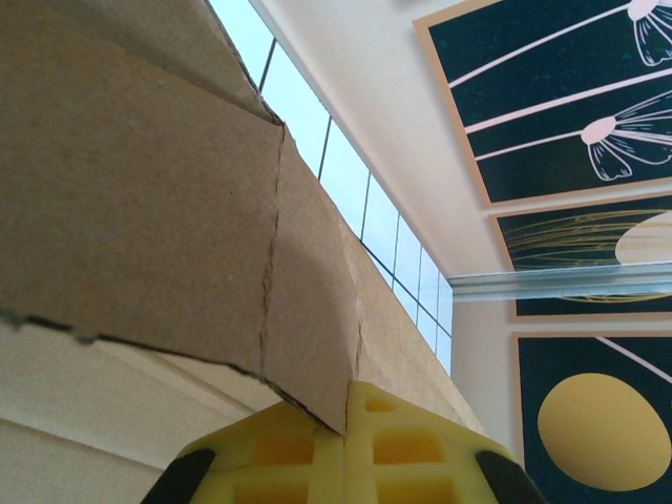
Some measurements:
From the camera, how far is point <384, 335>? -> 135 millimetres
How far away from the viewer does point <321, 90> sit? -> 430 millimetres
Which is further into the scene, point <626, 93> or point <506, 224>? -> point <506, 224>
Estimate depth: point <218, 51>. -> 75 millimetres
